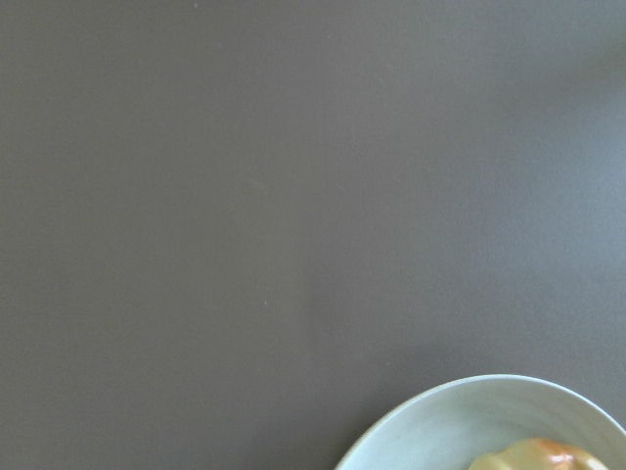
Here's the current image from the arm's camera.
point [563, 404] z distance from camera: 24.6 centimeters.
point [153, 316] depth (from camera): 22.4 centimeters.
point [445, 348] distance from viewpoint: 25.3 centimeters.
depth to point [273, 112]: 25.0 centimeters.
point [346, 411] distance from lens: 23.7 centimeters.
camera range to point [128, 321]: 22.1 centimeters.
